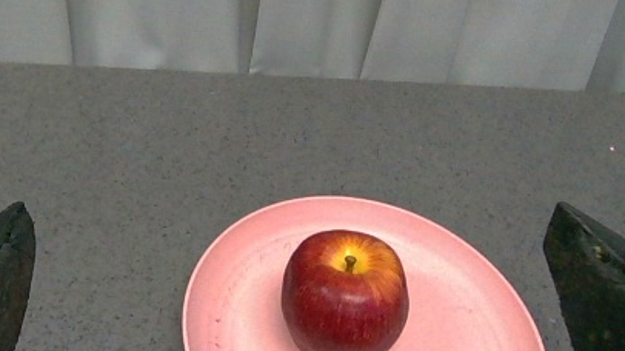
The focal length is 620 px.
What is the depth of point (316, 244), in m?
0.38
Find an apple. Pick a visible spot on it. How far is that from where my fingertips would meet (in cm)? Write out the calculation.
Where the fingertips would meet: pixel (289, 222), depth: about 10.2 cm
Apple: pixel (345, 294), depth: about 34.9 cm
Ahead = object depth - fingertip depth = 34.9 - 10.2 = 24.7 cm
Right of the fingertips: about 5.7 cm
Down from the fingertips: about 8.6 cm
Total distance = sqrt(ahead^2 + right^2 + down^2) = sqrt(24.7^2 + 5.7^2 + 8.6^2) = 26.8 cm
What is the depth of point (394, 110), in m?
0.65
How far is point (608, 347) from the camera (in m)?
0.08
